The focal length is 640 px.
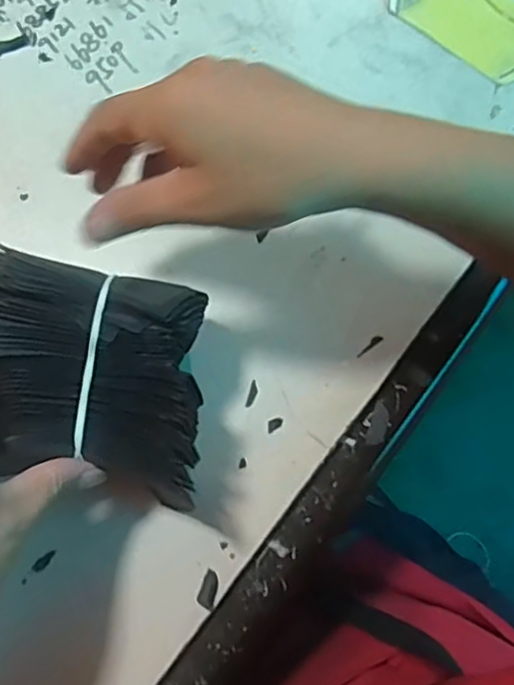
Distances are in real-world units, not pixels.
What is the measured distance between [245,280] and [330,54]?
0.584ft

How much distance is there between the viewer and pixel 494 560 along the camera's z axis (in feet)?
3.649

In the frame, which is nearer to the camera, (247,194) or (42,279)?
(247,194)

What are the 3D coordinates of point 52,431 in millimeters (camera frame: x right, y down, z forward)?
(-97, 42, 299)

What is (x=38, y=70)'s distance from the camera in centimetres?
43.1

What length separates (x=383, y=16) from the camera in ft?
1.478

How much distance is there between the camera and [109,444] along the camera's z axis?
30.4cm

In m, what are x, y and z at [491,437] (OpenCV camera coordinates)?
(0.403, 0.163, 1.145)

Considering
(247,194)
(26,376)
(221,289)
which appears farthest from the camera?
(221,289)

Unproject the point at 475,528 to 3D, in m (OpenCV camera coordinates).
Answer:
(0.367, 0.312, 1.127)

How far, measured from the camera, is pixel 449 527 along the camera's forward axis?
44.24 inches

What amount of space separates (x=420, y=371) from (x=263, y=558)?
0.142 m

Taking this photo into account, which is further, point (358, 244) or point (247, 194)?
point (358, 244)

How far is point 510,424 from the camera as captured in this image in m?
1.139

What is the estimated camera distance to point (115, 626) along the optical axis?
347 millimetres

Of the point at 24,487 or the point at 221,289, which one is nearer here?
the point at 24,487

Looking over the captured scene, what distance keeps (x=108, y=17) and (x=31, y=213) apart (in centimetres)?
16.3

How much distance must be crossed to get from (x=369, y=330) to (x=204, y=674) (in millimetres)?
211

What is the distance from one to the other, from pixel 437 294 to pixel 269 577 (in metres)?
0.192

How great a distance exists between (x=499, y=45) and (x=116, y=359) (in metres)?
0.353

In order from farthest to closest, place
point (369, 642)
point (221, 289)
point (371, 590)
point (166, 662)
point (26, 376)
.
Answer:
point (371, 590) > point (369, 642) > point (221, 289) > point (166, 662) > point (26, 376)

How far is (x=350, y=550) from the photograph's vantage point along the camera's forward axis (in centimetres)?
50.5

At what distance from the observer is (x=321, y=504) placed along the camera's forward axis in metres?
0.371
